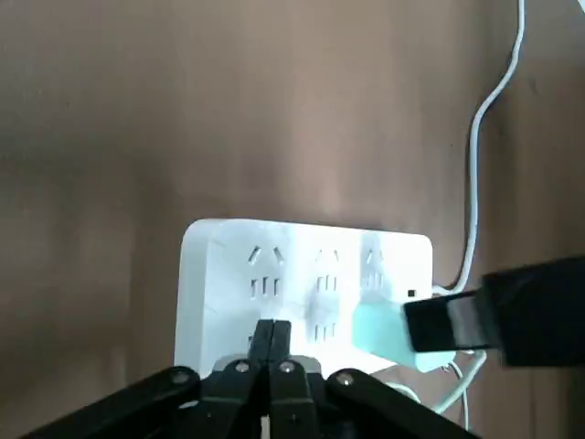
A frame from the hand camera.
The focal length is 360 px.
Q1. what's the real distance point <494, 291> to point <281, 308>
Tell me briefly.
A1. Around 8.8 cm.

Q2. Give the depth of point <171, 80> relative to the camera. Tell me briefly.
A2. Estimated at 16.3 cm.

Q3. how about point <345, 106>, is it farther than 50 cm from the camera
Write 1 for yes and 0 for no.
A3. 0

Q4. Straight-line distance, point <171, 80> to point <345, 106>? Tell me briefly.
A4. approx 12.4 cm

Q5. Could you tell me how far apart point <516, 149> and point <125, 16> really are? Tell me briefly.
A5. roughly 50.2 cm

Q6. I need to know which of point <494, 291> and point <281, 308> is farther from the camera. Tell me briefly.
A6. It's point <281, 308>.

